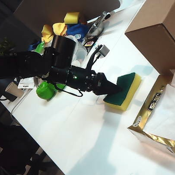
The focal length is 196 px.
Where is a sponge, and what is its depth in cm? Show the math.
Position in the image: (123, 90)
Opposite edges: (112, 107), (135, 73)
Apparent span = sqrt((135 - 112)^2 + (107 - 73)^2) = 41 px
Actual span ≈ 11.0 cm
Depth = focal length * actual span / apparent span = 196 * 11.0 / 41 = 52.6 cm
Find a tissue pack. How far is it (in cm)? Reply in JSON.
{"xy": [171, 117], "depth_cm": 32.3}
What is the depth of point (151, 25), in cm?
29.8
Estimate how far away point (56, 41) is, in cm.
47.5
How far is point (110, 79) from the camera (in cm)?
64.5
